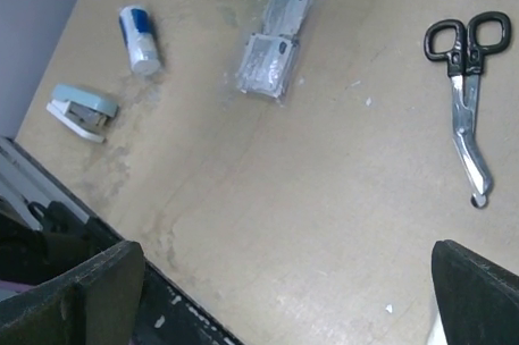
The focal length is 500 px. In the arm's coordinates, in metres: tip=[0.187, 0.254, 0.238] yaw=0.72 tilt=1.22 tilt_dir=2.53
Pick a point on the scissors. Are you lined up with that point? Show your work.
Scissors: at (465, 56)
Spot straight below the gripper: (469, 292)
Error right in the picture ≈ 0.014 m
Error up in the picture ≈ 0.171 m
Picture right, in the arm's axes = (cos(yaw), sin(yaw)) = (cos(0.72), sin(0.72)) = (0.752, 0.659)
Picture up, in the arm's axes = (-sin(yaw), cos(yaw)) = (-0.659, 0.752)
Move = error right × picture right + error up × picture up = 0.014 × (0.752, 0.659) + 0.171 × (-0.659, 0.752) = (-0.102, 0.138) m
New position = tip + move = (0.187, 0.254) + (-0.102, 0.138) = (0.085, 0.392) m
Length of the move = √((-0.102)² + 0.138²) = 0.172 m
Lined up (within 0.02 m)? 0.172 ≥ 0.02, so no
